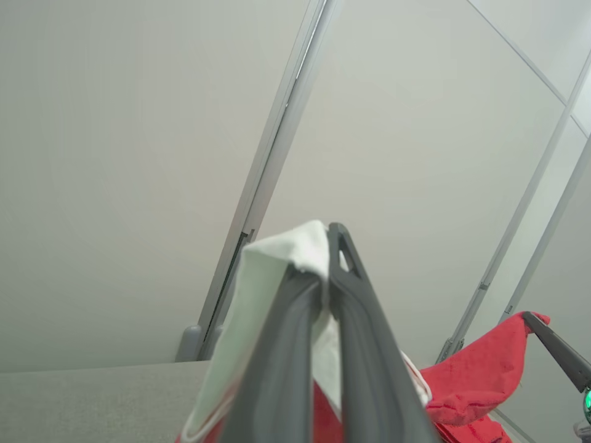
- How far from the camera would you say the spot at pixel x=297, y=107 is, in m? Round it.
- The camera is 0.66 m from the spot at pixel x=297, y=107.
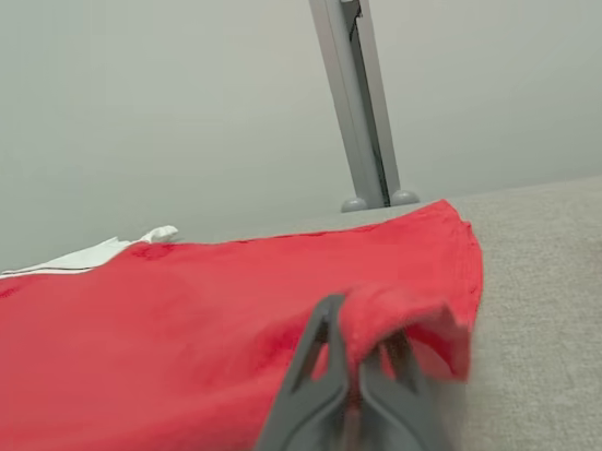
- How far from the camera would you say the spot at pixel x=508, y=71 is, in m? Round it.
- The camera is 0.63 m from the spot at pixel x=508, y=71.
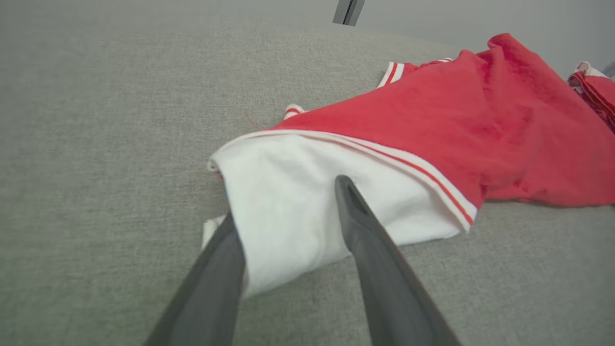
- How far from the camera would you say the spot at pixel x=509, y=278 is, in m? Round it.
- The camera is 0.14 m from the spot at pixel x=509, y=278.
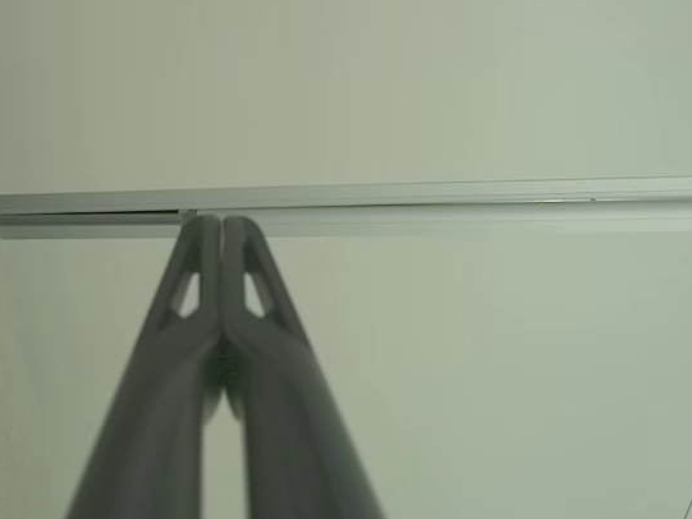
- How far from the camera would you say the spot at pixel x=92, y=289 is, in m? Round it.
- The camera is 0.78 m from the spot at pixel x=92, y=289.
